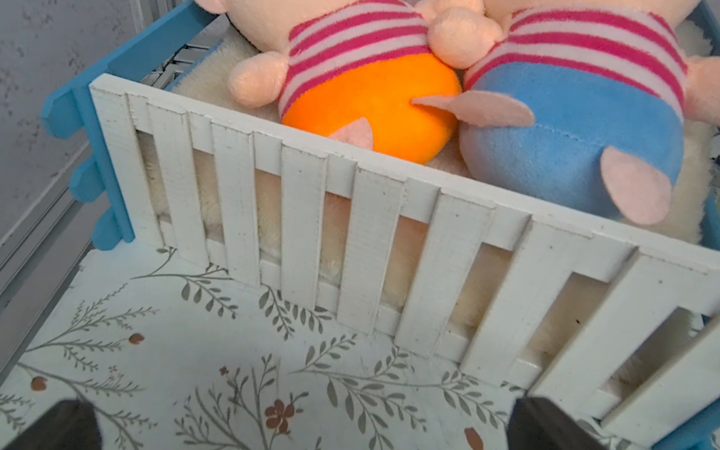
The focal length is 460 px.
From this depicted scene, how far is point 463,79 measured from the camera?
0.718ft

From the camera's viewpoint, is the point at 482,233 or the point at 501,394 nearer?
the point at 482,233

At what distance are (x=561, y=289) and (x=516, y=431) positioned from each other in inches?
3.43

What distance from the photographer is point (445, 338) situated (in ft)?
0.735

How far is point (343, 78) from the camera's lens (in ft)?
0.665

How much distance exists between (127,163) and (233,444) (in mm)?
130

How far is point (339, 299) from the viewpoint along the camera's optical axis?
0.234 m

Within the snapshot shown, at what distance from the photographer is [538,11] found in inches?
7.85

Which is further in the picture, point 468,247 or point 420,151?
point 420,151

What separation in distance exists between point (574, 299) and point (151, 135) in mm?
190

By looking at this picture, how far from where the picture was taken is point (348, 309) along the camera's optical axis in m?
0.231

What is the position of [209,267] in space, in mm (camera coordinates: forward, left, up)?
(253, 85, -21)

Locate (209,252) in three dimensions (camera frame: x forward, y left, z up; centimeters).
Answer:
(24.7, 8.4, -1.3)

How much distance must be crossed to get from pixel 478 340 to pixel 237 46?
19.9cm

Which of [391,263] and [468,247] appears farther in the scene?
[391,263]

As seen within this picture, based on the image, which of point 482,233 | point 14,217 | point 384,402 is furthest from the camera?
point 14,217

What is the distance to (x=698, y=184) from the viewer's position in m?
0.226

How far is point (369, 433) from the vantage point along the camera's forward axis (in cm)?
21.0

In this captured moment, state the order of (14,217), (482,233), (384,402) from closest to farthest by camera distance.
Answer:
(482,233)
(384,402)
(14,217)

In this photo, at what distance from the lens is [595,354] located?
0.192m

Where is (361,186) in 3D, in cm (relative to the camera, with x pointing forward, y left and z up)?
(17.5, 0.1, 1.4)

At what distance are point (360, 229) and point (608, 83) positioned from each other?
10.9cm

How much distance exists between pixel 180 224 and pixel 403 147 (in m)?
0.124
